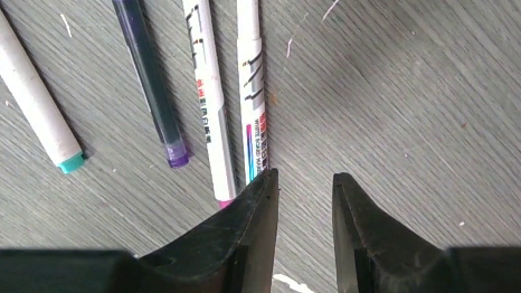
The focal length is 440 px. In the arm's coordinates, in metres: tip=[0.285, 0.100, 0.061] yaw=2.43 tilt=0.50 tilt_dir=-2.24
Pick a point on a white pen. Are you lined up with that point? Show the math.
White pen: at (196, 2)
Spot straight below the gripper: (308, 125)
Gap right in the picture: about -0.043 m
Gap up in the picture: about 0.054 m
Picture right, in the arm's axes = (cos(yaw), sin(yaw)) = (cos(2.43), sin(2.43)) = (-0.757, 0.653)
Picture up, in the arm's axes = (-sin(yaw), cos(yaw)) = (-0.653, -0.757)
Move = gap right * picture right + gap up * picture up = -0.043 * (-0.757, 0.653) + 0.054 * (-0.653, -0.757) = (-0.003, -0.069) m
Goal = tip + move = (0.285, 0.100) + (-0.003, -0.069) = (0.282, 0.031) m
Distance to move = sqrt((-0.003)^2 + (-0.069)^2) = 0.069 m
Lined up (within 0.02 m)? 0.069 >= 0.02, so no
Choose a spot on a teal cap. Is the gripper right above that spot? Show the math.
Teal cap: at (74, 162)
Spot straight below the gripper: (308, 125)
Gap right in the picture: about -0.109 m
Gap up in the picture: about -0.017 m
Picture right, in the arm's axes = (cos(yaw), sin(yaw)) = (cos(2.43), sin(2.43)) = (-0.757, 0.653)
Picture up, in the arm's axes = (-sin(yaw), cos(yaw)) = (-0.653, -0.757)
Move = gap right * picture right + gap up * picture up = -0.109 * (-0.757, 0.653) + (-0.017) * (-0.653, -0.757) = (0.094, -0.058) m
Goal = tip + move = (0.285, 0.100) + (0.094, -0.058) = (0.379, 0.042) m
Distance to move = sqrt(0.094^2 + (-0.058)^2) = 0.110 m
Lined up (within 0.02 m)? 0.110 >= 0.02, so no
